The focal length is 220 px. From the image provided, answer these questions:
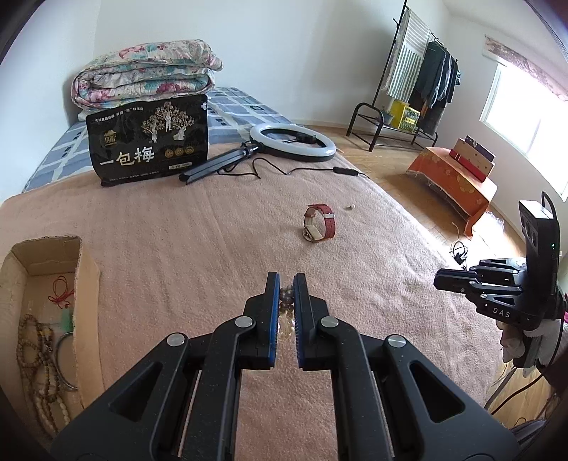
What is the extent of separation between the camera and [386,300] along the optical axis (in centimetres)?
27.6

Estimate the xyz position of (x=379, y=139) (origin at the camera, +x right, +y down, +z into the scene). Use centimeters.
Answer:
(104.6, -93.2, 214.0)

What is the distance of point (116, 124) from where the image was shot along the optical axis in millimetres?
266

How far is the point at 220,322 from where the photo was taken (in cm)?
21.0

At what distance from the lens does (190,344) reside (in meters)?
0.062

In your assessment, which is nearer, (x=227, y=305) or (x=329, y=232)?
(x=227, y=305)

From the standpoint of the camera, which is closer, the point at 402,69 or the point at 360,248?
the point at 360,248

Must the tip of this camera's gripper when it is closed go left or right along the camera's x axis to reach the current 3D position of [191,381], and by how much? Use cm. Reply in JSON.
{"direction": "left", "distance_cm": 3.0}

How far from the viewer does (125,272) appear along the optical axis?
0.218 meters

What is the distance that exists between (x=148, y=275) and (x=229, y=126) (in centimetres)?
59.4

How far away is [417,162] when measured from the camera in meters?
1.447

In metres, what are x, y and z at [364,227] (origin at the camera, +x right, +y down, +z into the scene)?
(0.147, 0.007, 0.384)

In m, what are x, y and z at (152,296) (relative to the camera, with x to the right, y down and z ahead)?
(-0.152, 0.085, 0.208)

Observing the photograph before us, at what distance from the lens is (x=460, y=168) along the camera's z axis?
1.266 metres

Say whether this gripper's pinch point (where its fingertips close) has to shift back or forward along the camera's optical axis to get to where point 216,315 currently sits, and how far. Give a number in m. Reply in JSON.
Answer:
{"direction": "forward", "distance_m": 0.085}

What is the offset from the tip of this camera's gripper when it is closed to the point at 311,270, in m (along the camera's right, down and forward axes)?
(0.036, 0.028, 0.158)

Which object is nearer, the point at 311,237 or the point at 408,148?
the point at 311,237

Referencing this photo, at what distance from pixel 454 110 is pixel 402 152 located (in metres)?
1.186

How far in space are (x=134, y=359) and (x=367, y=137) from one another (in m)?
2.349

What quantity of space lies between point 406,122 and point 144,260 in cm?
238.5

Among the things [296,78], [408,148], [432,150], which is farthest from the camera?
[408,148]

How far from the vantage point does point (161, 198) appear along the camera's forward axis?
1.081ft

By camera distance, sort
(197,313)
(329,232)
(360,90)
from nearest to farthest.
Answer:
(197,313), (329,232), (360,90)

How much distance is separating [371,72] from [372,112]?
489 millimetres

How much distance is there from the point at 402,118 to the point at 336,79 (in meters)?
0.742

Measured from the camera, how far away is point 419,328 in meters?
0.245

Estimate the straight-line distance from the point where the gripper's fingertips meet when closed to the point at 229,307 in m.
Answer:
0.128
